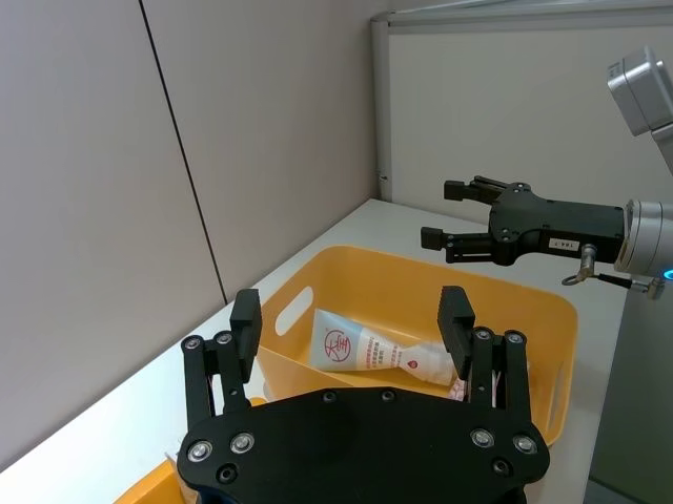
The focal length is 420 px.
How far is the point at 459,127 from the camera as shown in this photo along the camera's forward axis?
0.783m

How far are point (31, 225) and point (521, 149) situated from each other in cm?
72.9

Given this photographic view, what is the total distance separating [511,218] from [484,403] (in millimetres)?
220

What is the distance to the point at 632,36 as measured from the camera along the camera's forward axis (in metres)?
0.573

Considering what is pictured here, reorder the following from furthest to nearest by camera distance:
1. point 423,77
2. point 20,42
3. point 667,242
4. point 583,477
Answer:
point 423,77 → point 583,477 → point 20,42 → point 667,242

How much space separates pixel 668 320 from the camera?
2.411 feet

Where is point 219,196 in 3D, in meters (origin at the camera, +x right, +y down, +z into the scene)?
(-0.165, -0.080, 0.586)

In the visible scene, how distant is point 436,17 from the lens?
704 millimetres

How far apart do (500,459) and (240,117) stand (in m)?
0.553

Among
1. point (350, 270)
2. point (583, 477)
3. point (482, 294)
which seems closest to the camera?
point (583, 477)

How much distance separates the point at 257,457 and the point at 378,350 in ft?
1.250

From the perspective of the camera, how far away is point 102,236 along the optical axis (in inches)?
17.86

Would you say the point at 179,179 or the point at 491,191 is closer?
the point at 491,191

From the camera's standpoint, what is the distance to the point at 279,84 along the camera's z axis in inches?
24.37

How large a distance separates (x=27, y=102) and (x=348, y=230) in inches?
22.80

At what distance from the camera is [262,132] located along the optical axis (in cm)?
62.0

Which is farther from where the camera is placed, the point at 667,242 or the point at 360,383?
the point at 360,383

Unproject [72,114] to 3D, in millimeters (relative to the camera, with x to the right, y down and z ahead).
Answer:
(-252, -132, 391)

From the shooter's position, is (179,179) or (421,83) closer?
(179,179)

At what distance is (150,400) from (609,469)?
1042mm

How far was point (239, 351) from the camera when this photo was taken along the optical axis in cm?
15.8

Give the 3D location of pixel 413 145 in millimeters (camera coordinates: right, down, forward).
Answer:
(162, -224, 857)

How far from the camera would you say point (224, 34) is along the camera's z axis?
0.511 m
